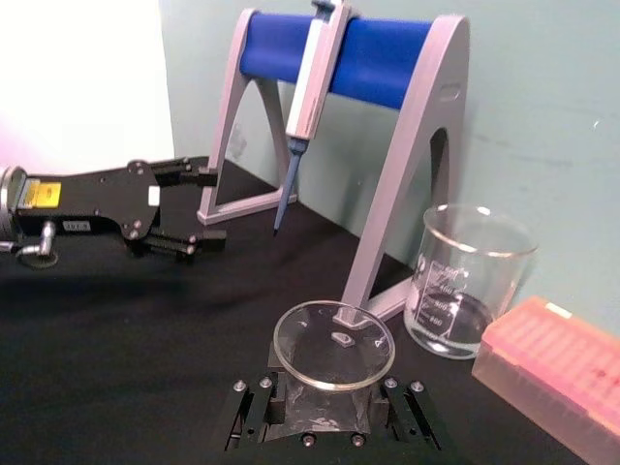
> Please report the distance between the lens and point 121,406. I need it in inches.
11.0 inches
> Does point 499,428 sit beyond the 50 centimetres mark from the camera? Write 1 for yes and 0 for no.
0
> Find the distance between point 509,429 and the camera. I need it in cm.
28.8 centimetres
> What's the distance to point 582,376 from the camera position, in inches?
10.7 inches
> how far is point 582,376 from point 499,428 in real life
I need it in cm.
7.1 centimetres
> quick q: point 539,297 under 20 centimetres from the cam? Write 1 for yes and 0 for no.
0
